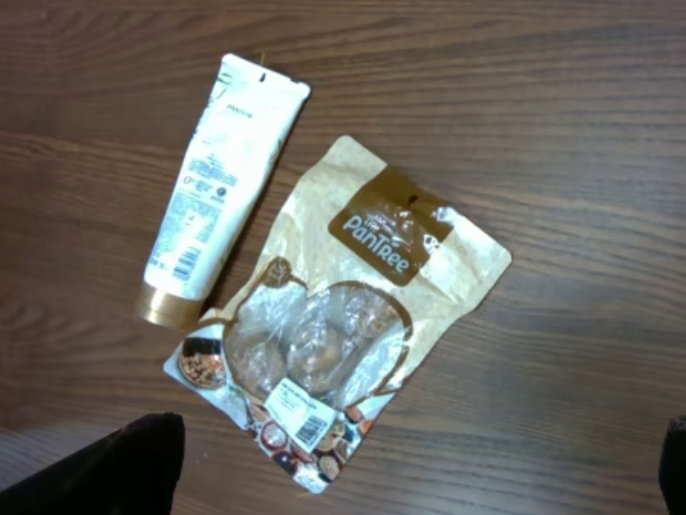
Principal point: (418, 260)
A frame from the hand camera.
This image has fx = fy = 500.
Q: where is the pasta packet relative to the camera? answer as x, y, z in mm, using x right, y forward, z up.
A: (-28, 346, -5)
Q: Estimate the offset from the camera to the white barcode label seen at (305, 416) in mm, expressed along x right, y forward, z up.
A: (-83, 365, -115)
